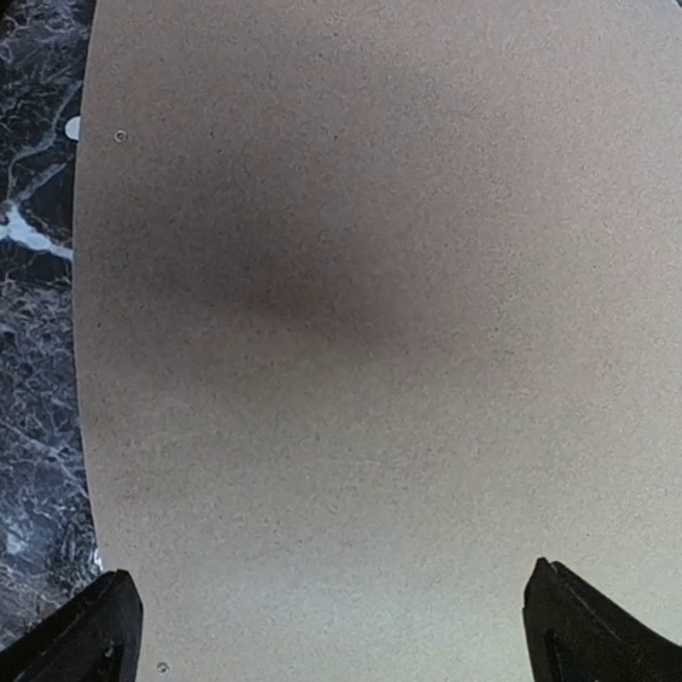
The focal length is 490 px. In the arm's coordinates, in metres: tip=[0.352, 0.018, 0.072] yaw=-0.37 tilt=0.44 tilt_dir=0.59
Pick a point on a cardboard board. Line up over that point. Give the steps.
Cardboard board: pixel (409, 311)
Going straight down, the gripper lands at: (287, 505)
Offset right in the image ≈ 0.041 m
Offset up in the image ≈ 0.060 m
Image right, in the arm's axes = (cos(yaw), sin(yaw)) = (cos(-0.37), sin(-0.37)) = (0.932, -0.362)
Image up, in the arm's axes = (-sin(yaw), cos(yaw)) = (0.362, 0.932)
Move = offset right · image right + offset up · image up = 0.041 · (0.932, -0.362) + 0.060 · (0.362, 0.932) = (0.060, 0.041) m
Goal = tip + move = (0.352, 0.018) + (0.060, 0.041) = (0.412, 0.059) m
Distance to move = √(0.060² + 0.041²) = 0.073 m
Already lined up (within 0.02 m)? 0.073 ≥ 0.02, so no
